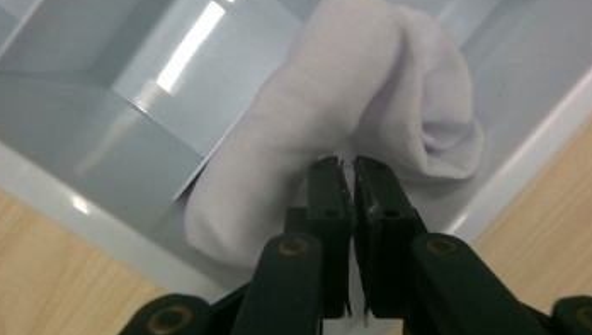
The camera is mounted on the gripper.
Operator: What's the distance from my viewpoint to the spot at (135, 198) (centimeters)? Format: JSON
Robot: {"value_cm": 10.0}
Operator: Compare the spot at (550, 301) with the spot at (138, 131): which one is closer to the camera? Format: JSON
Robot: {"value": "spot at (138, 131)"}
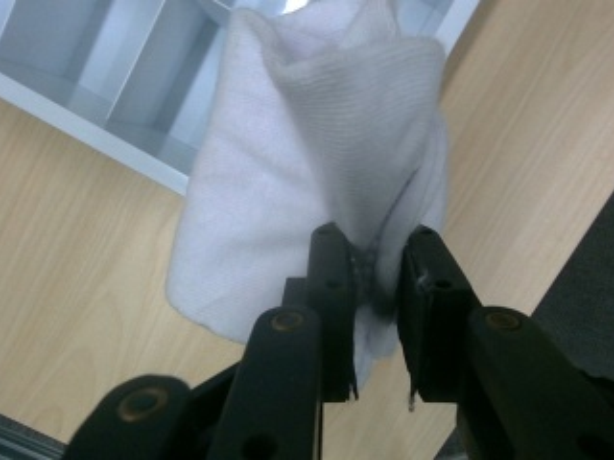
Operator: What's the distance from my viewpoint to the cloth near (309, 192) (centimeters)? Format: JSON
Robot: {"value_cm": 11.0}
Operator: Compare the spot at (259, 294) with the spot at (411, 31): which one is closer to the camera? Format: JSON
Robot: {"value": "spot at (259, 294)"}
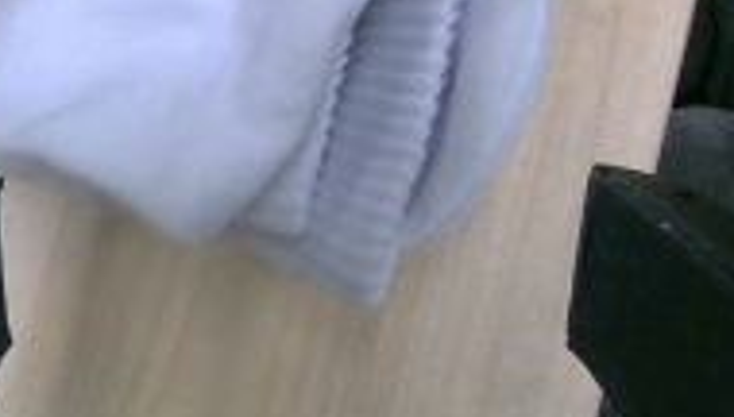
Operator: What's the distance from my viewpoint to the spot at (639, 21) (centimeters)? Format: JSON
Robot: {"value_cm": 17.7}
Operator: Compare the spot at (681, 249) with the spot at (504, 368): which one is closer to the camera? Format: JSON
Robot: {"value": "spot at (681, 249)"}
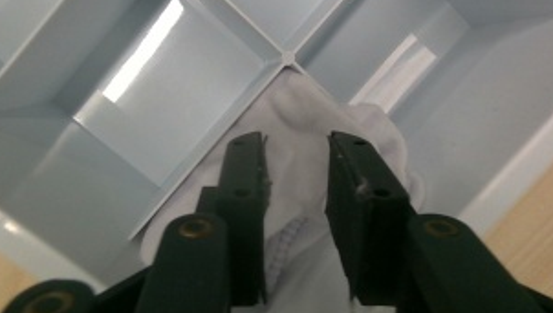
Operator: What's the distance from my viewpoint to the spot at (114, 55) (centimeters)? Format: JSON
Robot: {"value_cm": 16.0}
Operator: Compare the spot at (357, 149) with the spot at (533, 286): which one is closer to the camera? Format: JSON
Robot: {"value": "spot at (357, 149)"}
